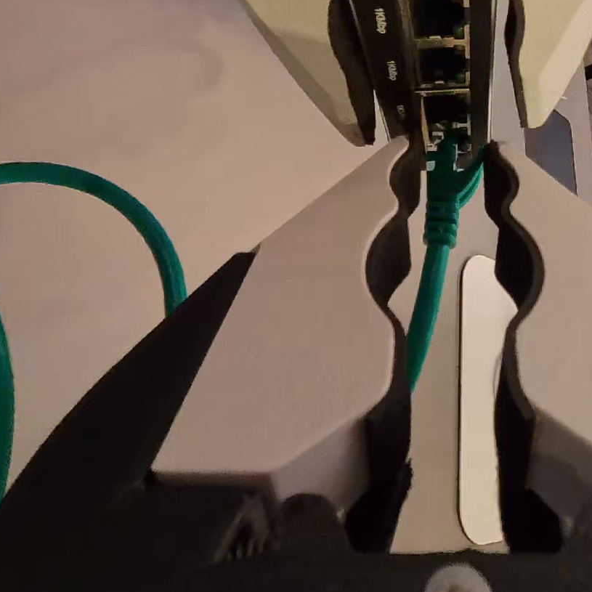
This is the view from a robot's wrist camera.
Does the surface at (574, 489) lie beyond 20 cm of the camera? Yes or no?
no
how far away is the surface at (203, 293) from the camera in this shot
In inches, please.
3.7 in
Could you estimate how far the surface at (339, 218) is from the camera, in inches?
4.1 in
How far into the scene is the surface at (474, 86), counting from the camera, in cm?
11.4 cm
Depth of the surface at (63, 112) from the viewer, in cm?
30.8 cm
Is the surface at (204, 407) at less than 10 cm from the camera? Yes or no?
yes
